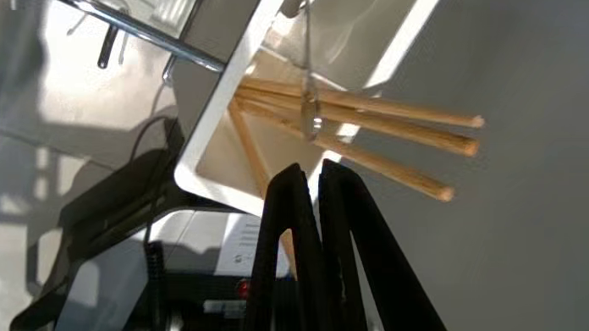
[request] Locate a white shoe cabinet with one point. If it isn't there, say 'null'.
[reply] null
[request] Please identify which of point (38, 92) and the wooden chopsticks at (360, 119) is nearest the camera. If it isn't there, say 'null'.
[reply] The wooden chopsticks at (360, 119).
